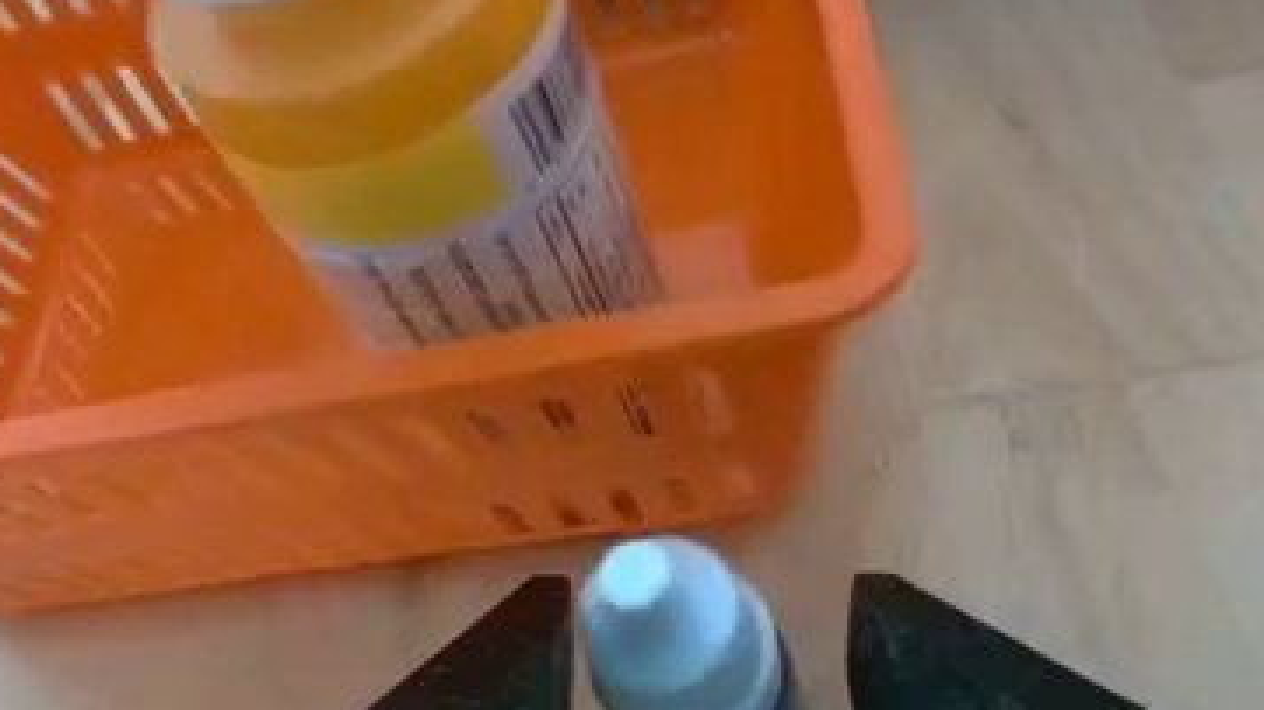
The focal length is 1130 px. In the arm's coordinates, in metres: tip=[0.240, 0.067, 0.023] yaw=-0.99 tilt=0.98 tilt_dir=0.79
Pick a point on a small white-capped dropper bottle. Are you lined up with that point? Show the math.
Small white-capped dropper bottle: pixel (677, 659)
Going straight down, the gripper lands at: (704, 615)
Gap right in the image ≈ 0.000 m
Gap up in the image ≈ -0.009 m
Image right, in the arm's axes = (cos(yaw), sin(yaw)) = (cos(-0.99), sin(-0.99)) = (0.549, -0.836)
Image up, in the arm's axes = (-sin(yaw), cos(yaw)) = (0.836, 0.549)
Move = gap right * image right + gap up * image up = 0.000 * (0.549, -0.836) + (-0.009) * (0.836, 0.549) = (-0.008, -0.005) m
New position = tip + move = (0.240, 0.067) + (-0.008, -0.005) = (0.232, 0.062) m
Length of the move = sqrt((-0.008)^2 + (-0.005)^2) = 0.009 m
Lined up (within 0.02 m)? 0.009 < 0.02, so yes
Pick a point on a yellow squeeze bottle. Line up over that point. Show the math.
Yellow squeeze bottle: pixel (376, 50)
Going straight down, the gripper lands at: (704, 615)
Gap right in the image ≈ -0.012 m
Gap up in the image ≈ 0.026 m
Image right, in the arm's axes = (cos(yaw), sin(yaw)) = (cos(-0.99), sin(-0.99)) = (0.549, -0.836)
Image up, in the arm's axes = (-sin(yaw), cos(yaw)) = (0.836, 0.549)
Move = gap right * image right + gap up * image up = -0.012 * (0.549, -0.836) + 0.026 * (0.836, 0.549) = (0.015, 0.024) m
New position = tip + move = (0.240, 0.067) + (0.015, 0.024) = (0.255, 0.091) m
Length of the move = sqrt(0.015^2 + 0.024^2) = 0.028 m
Already lined up (within 0.02 m)? 0.028 >= 0.02, so no
